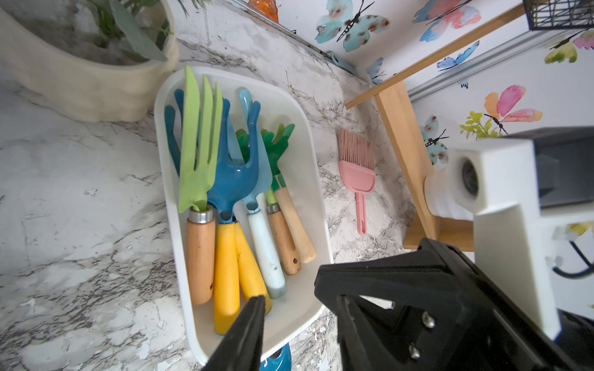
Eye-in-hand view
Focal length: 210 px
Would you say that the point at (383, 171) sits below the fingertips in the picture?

No.

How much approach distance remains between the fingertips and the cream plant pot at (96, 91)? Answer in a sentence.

The remaining forward travel before the fingers are even with the cream plant pot at (96, 91) is 86 millimeters.

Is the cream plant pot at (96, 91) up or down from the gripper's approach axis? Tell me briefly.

It's up.

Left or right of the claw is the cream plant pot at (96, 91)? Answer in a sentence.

For alignment with the cream plant pot at (96, 91), the direction of travel is left.

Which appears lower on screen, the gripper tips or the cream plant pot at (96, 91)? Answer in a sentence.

In the picture, the gripper tips appear lower than the cream plant pot at (96, 91).

